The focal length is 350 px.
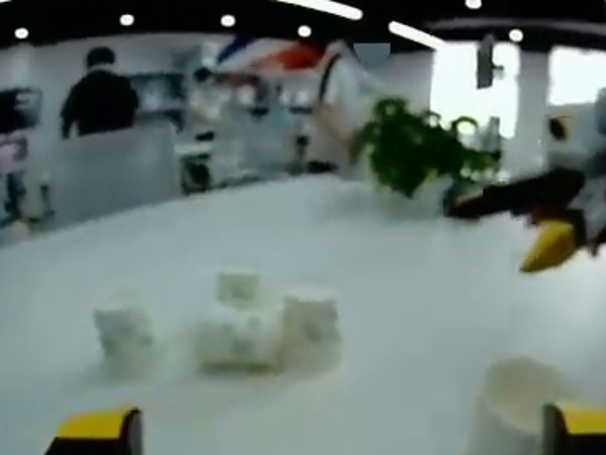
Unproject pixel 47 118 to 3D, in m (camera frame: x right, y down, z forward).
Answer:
(-3.189, -1.418, 3.398)

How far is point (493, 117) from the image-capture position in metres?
2.07

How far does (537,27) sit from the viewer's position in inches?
133.41

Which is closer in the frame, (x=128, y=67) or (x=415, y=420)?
(x=415, y=420)

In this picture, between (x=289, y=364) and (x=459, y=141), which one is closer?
(x=289, y=364)

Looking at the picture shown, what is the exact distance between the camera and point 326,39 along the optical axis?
18.214 ft

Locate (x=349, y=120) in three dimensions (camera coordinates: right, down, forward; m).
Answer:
(0.197, -0.473, 1.500)

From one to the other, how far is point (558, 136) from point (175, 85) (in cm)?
505.1

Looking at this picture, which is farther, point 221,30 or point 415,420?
point 221,30

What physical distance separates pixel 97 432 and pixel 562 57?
564.7 cm

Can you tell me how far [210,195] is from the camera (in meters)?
1.17

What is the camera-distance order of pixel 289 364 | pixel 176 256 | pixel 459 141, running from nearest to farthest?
pixel 289 364 < pixel 176 256 < pixel 459 141

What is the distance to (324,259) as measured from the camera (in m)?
0.62

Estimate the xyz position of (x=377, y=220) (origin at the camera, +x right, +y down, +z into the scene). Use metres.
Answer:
(0.183, -0.019, 0.858)

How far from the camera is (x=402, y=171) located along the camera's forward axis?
0.84 meters

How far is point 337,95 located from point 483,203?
1315mm

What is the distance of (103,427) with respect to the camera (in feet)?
0.26

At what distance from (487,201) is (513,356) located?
0.19 meters

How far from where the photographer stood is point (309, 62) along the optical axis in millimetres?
5508

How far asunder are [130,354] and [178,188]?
903 millimetres

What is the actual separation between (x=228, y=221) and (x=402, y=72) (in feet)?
18.80

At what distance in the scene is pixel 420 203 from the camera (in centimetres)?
88.9

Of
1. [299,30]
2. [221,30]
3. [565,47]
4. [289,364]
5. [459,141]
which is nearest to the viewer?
[289,364]
